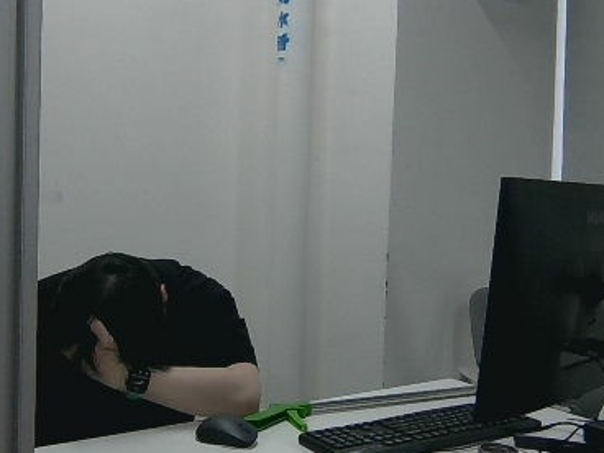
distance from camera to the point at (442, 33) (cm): 245
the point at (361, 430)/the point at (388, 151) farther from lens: point at (388, 151)
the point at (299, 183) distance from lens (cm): 260
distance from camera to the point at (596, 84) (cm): 268
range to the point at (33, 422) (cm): 49
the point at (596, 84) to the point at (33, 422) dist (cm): 258
